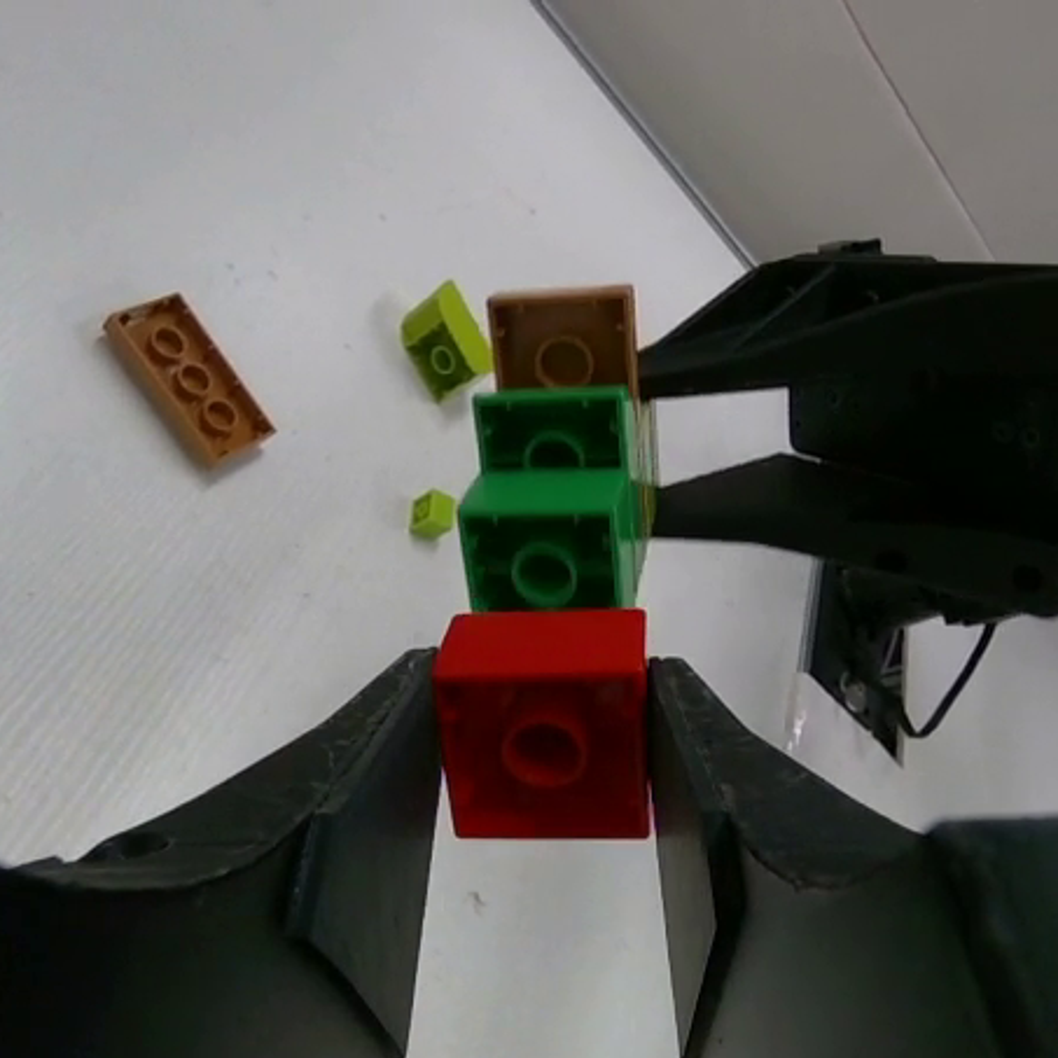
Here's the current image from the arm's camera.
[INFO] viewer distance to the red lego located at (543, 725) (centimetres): 13.7
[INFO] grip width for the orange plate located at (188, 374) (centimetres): 3.5
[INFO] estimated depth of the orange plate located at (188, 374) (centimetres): 34.8
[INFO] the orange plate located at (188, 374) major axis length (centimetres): 6.6
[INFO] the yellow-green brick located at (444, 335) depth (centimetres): 43.1
